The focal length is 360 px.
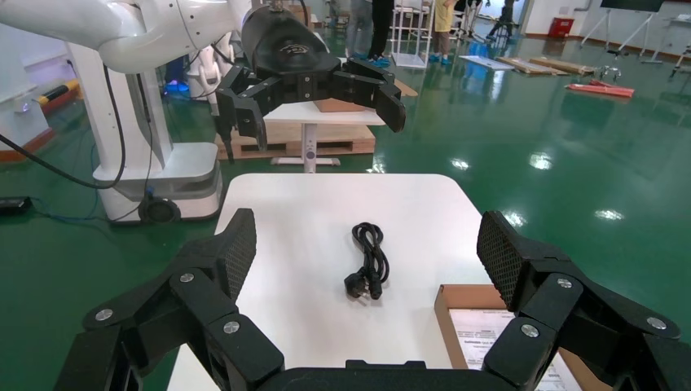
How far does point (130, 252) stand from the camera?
173.2cm

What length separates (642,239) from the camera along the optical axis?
195.5 cm

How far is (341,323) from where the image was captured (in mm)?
541

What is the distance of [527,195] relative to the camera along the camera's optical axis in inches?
91.32

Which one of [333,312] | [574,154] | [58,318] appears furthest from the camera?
[574,154]

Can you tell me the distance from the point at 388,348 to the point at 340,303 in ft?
0.350

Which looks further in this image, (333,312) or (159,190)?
(159,190)

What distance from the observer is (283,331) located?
1.739 feet

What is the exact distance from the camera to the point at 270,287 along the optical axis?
1.971ft

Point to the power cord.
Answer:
(371,265)

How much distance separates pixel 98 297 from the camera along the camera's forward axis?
58.93 inches

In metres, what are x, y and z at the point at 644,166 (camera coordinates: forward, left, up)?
(2.633, -2.219, 0.245)

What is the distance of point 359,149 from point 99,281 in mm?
1862

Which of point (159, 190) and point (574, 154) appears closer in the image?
point (159, 190)

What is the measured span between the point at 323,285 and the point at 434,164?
7.199ft

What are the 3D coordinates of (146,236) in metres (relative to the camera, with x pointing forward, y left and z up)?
(1.826, 1.041, -0.193)

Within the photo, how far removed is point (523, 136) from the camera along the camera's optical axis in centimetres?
306.8

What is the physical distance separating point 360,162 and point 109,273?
1.715 meters
